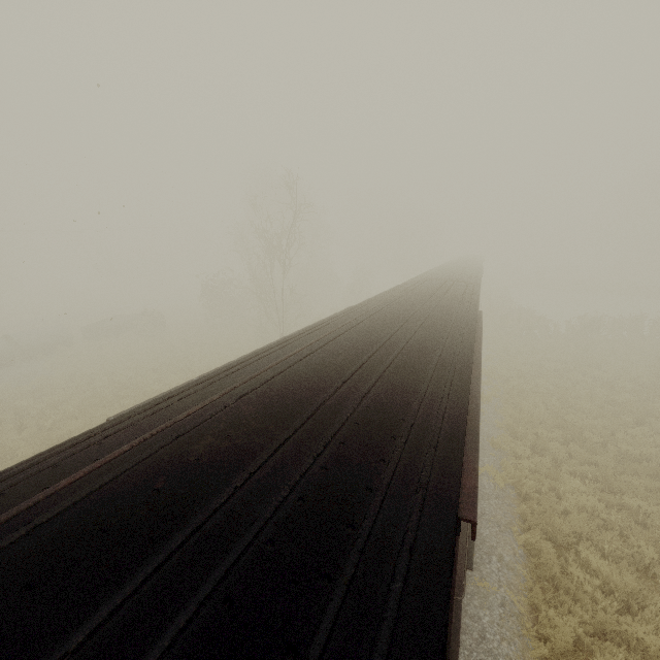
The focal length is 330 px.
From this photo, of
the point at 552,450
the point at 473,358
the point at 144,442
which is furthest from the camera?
the point at 552,450

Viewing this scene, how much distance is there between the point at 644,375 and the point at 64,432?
2653cm

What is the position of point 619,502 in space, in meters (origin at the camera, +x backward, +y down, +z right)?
(-8.68, 4.54, 7.61)

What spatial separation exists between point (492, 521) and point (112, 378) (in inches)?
786

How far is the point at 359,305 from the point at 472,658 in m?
7.63

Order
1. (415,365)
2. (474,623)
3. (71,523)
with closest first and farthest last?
1. (71,523)
2. (415,365)
3. (474,623)

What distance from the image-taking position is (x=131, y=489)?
211 centimetres

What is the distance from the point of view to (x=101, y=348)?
26375mm

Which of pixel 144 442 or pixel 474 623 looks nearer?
pixel 144 442

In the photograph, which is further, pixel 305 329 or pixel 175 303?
pixel 175 303

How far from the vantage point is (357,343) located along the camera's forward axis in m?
5.14

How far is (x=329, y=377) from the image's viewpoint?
3.84m

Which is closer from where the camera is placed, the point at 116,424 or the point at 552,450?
the point at 116,424

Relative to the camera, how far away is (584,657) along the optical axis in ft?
17.9

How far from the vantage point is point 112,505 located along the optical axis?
1.98m

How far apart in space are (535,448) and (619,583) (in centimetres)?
509

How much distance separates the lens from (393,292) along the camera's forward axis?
1178cm

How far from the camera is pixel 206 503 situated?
1.98m

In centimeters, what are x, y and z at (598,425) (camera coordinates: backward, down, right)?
(-1238, 358, 1008)

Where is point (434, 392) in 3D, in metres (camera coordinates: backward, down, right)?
(-3.75, 0.71, 1.19)

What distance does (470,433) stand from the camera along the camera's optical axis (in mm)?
3062
